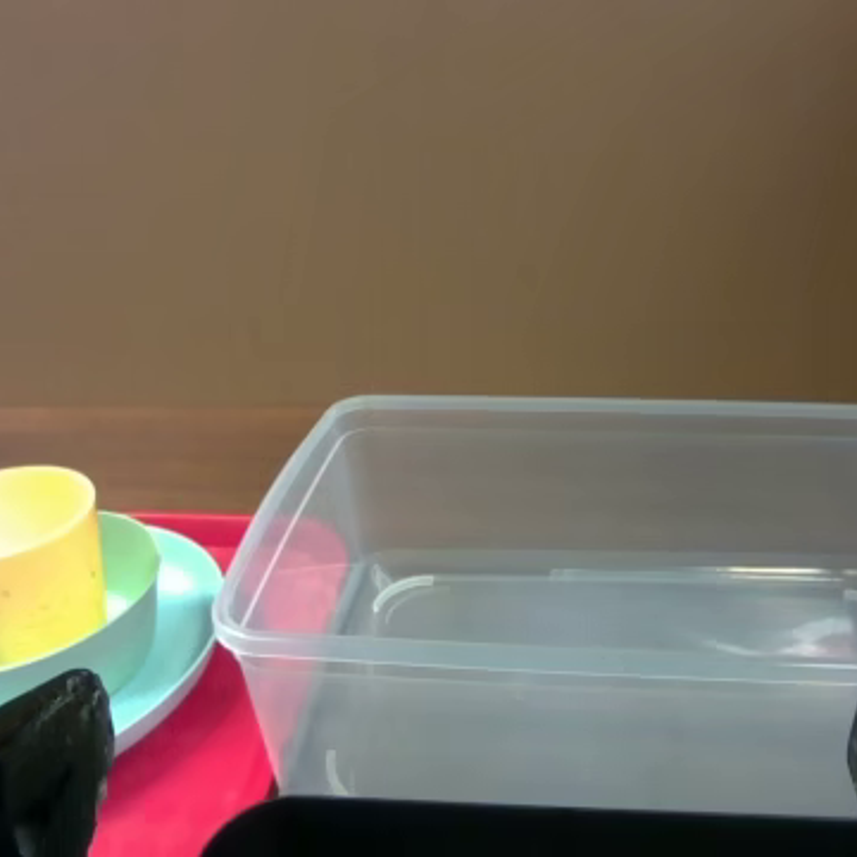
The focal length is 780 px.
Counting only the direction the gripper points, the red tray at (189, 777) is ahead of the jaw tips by 5.8 in.
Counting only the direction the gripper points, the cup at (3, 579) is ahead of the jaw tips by 6.6 in.
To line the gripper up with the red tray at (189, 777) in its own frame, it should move 4.6 in to the left and 7.2 in down.
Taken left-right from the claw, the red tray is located 4.6 in to the left.
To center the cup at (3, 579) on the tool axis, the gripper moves 7.2 in to the left and 4.1 in down.
